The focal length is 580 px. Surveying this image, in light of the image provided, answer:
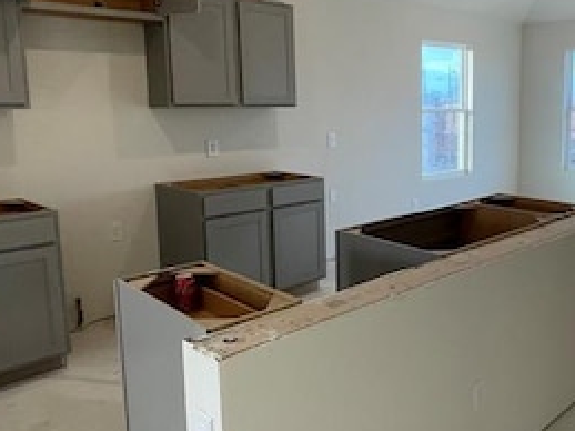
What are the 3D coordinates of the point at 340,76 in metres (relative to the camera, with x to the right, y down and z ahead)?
(0.53, -1.28, 5.29)

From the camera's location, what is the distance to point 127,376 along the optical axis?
2073 millimetres

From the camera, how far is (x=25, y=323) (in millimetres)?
3429

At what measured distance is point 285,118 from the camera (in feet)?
16.5

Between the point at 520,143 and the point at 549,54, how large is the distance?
47.5 inches

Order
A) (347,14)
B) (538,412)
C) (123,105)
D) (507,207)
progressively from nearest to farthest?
1. (538,412)
2. (507,207)
3. (123,105)
4. (347,14)

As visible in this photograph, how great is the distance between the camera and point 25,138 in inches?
154

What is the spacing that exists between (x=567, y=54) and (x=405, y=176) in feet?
8.88

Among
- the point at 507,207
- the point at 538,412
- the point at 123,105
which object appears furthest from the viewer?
the point at 123,105

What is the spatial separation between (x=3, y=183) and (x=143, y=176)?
827 millimetres

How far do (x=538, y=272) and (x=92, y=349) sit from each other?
2.72 metres

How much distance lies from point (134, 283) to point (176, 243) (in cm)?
233

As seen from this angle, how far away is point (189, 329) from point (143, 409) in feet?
1.72

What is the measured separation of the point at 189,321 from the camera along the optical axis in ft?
5.41

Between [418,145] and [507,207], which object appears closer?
[507,207]

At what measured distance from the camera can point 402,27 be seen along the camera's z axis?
5.63 meters

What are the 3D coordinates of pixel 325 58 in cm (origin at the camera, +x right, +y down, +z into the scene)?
(38, -141, 516)

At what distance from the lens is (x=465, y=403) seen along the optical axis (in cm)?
206

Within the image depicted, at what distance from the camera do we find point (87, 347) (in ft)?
12.9

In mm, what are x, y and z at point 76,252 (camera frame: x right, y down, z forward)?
(-1257, 211, 4191)

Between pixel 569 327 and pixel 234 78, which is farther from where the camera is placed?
pixel 234 78

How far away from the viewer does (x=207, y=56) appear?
418 centimetres

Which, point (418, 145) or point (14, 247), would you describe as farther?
point (418, 145)
